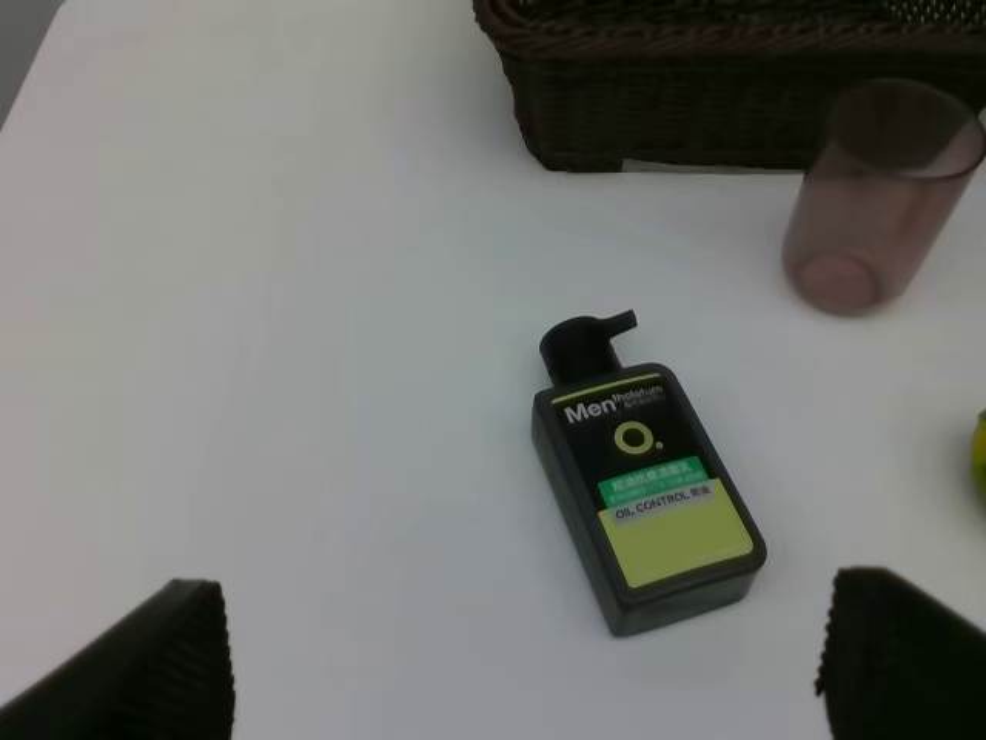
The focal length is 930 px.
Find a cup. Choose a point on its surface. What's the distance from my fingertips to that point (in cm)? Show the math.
Where the fingertips would meet: at (526, 601), depth ≈ 12.4 cm
Cup: at (877, 198), depth ≈ 40.6 cm
Ahead = object depth - fingertip depth = 40.6 - 12.4 = 28.2 cm
Right of the fingertips ≈ 15.9 cm
Down from the fingertips ≈ -10.6 cm
Total distance = √(ahead² + right² + down²) = √(28.2² + 15.9² + (-10.6)²) = 34.1 cm
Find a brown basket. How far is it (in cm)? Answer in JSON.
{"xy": [724, 77], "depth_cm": 47.5}
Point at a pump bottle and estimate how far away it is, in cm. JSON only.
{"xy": [646, 501], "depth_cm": 37.5}
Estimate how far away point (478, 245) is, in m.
0.514
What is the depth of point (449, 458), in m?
0.431
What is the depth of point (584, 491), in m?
0.379
